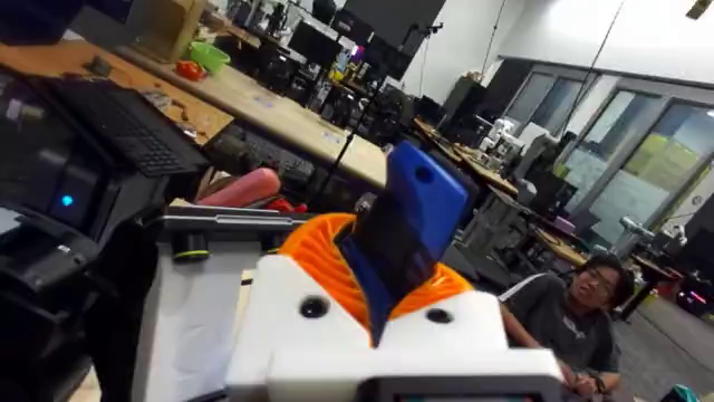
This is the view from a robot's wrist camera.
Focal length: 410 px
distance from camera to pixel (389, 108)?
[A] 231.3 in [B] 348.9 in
A
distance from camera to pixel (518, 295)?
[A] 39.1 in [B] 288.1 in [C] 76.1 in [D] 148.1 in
C
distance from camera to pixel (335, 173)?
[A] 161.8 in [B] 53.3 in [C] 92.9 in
C
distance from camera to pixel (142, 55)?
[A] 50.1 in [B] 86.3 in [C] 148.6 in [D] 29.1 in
B
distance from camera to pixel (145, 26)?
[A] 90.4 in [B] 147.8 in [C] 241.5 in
A
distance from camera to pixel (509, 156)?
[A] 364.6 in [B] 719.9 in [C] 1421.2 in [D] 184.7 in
D
